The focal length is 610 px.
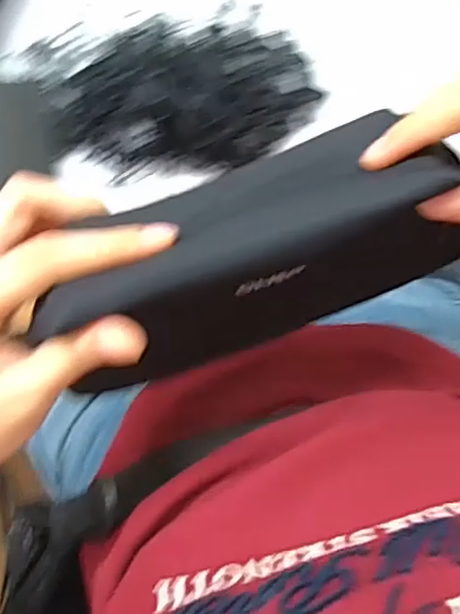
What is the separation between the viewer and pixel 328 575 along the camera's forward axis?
0.25 meters

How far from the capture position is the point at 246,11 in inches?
14.57

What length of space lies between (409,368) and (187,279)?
196mm

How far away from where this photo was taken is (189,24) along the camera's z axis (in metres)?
0.37

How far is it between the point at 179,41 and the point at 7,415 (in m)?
0.26

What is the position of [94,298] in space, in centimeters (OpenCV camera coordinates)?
(-4.7, -0.4, 21.2)

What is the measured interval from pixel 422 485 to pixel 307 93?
23.4 cm

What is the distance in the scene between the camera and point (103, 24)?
0.37 m

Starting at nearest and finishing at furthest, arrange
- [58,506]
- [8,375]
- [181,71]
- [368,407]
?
[8,375]
[368,407]
[181,71]
[58,506]

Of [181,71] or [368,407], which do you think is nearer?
[368,407]

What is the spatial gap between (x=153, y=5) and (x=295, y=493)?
0.30 metres

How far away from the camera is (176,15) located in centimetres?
37.3

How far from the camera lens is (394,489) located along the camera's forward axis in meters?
0.29

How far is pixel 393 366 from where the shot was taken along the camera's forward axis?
37.0 cm

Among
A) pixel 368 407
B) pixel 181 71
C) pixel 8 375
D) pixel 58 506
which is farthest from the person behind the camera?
pixel 58 506

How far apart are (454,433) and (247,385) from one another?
106 millimetres

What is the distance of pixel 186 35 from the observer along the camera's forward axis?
0.37 m

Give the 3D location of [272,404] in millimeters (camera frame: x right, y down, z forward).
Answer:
(22, 50, 341)

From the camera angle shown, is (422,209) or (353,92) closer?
(422,209)

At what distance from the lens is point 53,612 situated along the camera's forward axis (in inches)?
15.43

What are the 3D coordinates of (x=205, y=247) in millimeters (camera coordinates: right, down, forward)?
(-9, -23, 227)

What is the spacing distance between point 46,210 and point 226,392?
6.06 inches

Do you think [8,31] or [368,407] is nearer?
[368,407]
